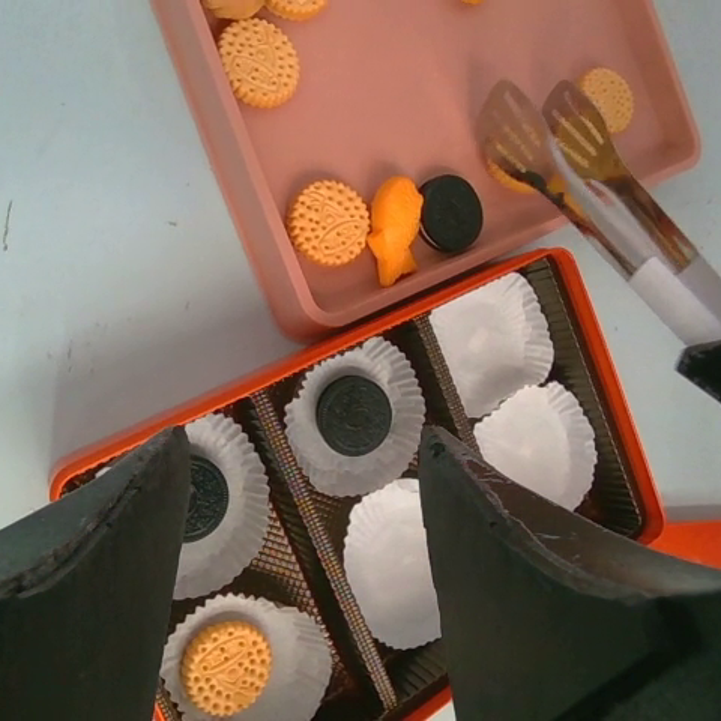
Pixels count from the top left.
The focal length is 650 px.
Up or down: where is the pink tray at pixel (406, 59) in the image relative to the black cookie at pixel (352, 406)? up
Determine whether a 300 millimeters forward translation of the gripper moves the fingertips beyond the point level with the black cookie at pixel (352, 406). Yes or no? Yes
Do the gripper's fingertips sit within 100 millimeters of the orange cookie at pixel (331, 211), measured in a straight line? Yes or no? No
